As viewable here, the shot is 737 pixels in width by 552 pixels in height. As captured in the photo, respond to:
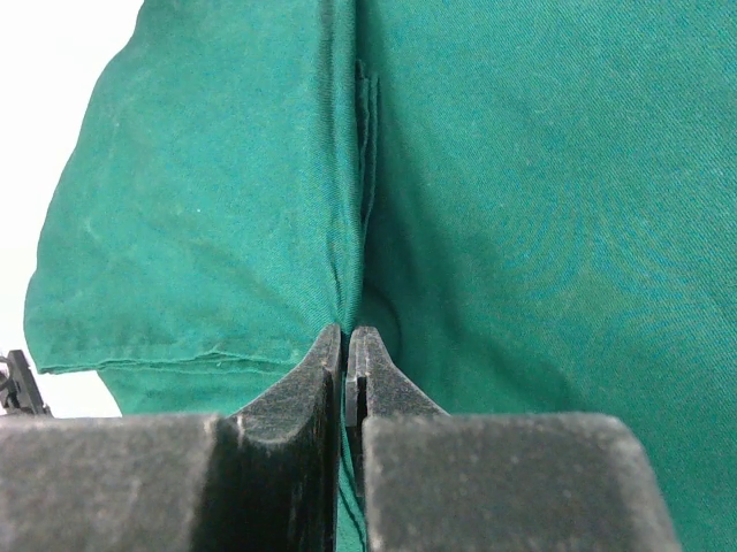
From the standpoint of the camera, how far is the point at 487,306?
172 millimetres

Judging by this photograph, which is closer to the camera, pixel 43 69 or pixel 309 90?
pixel 309 90

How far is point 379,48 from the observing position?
19.6cm

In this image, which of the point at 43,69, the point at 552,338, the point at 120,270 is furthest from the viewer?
the point at 43,69

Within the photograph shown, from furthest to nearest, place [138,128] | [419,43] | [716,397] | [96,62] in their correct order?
[96,62] > [138,128] > [419,43] > [716,397]

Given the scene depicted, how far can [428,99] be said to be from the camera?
0.606 ft

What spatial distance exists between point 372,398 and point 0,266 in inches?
23.83

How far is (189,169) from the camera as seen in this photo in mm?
201

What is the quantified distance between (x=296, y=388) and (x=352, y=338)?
0.040m

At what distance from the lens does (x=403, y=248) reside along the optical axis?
0.191 m

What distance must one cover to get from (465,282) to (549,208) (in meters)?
0.041

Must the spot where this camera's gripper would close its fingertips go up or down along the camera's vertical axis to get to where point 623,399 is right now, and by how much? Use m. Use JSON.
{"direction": "down", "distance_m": 0.022}

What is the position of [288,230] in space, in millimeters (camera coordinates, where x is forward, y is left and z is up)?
(170, 31, 18)

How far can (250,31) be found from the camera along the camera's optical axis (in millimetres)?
196

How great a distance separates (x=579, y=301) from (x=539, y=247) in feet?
0.076

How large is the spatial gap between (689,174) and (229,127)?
0.169 meters

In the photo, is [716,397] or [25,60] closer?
[716,397]

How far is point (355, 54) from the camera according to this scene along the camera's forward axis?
0.186 metres

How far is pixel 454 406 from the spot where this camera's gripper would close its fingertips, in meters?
0.060

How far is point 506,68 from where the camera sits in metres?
0.166

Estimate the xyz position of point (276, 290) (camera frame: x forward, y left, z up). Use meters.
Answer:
(0.174, 0.036, -0.005)

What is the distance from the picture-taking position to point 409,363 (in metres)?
0.188

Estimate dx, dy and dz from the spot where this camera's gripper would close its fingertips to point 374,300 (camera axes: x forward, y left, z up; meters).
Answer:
(0.043, -0.009, 0.009)

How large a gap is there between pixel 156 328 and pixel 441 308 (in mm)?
146

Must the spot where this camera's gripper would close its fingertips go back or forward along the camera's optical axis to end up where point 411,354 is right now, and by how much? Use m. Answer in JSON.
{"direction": "forward", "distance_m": 0.039}

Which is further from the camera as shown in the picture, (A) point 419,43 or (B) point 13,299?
(B) point 13,299

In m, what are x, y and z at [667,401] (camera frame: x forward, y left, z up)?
(0.142, -0.094, -0.039)
